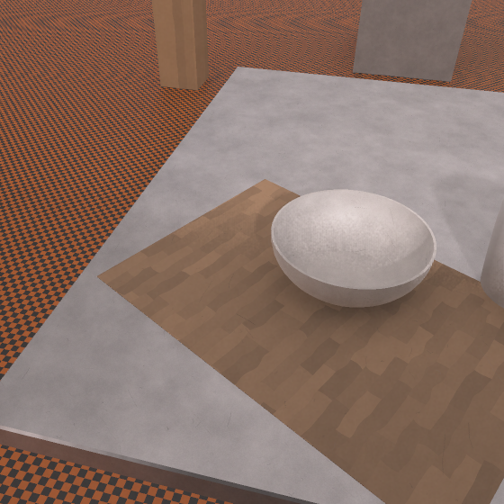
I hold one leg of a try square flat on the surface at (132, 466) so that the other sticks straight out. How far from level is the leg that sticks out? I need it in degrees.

About 1°.

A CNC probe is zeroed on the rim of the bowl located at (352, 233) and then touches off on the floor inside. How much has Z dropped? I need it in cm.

About 5 cm.

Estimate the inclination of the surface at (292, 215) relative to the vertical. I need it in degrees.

About 15°.

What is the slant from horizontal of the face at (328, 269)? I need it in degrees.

About 0°.

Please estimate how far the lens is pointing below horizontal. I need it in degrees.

About 39°.

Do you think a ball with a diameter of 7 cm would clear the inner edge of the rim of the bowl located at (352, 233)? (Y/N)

Y.

